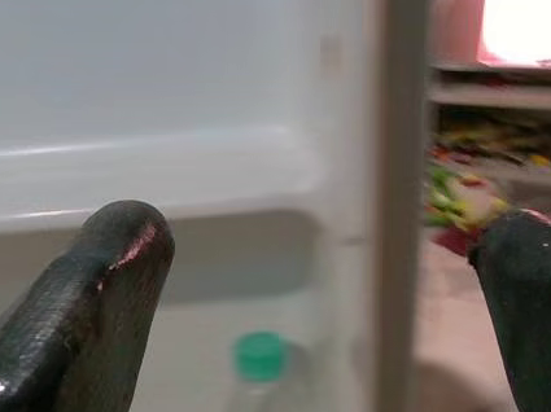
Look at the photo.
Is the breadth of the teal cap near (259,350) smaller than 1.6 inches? Yes.
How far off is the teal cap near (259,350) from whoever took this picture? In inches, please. 11.0 inches.
